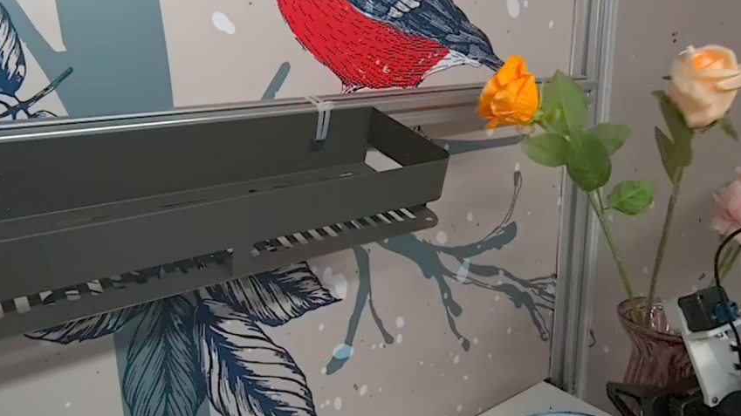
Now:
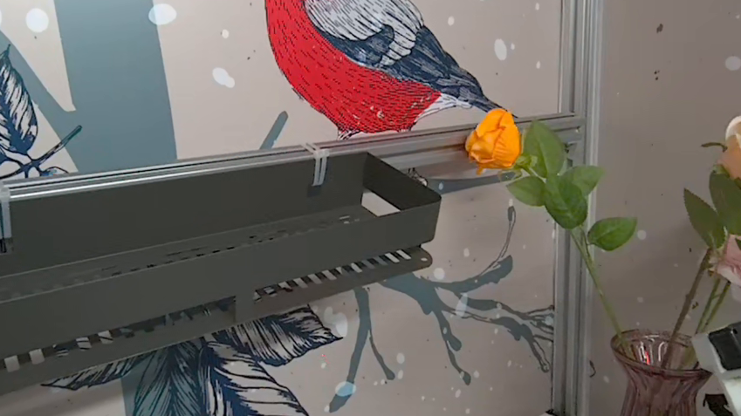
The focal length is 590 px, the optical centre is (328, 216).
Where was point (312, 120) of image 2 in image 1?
[315, 72]
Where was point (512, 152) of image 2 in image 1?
[532, 105]
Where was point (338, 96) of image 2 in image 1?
[343, 48]
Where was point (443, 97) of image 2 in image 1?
[452, 54]
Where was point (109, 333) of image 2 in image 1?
[99, 284]
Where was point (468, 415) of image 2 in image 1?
[465, 381]
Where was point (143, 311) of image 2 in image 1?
[135, 261]
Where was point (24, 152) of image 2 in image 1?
[12, 93]
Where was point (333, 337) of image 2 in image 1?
[332, 299]
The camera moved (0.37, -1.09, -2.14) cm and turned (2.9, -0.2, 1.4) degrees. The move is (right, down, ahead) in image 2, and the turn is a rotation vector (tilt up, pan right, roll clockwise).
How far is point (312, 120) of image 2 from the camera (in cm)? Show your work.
Match in image 1: (315, 72)
Lens distortion: small, but non-square pixels can throw off triangulation
Depth by eye ≈ 63.4 cm
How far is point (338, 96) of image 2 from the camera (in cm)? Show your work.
Match in image 1: (343, 48)
Lens distortion: small, but non-square pixels can throw off triangulation
Depth by eye ≈ 64.8 cm
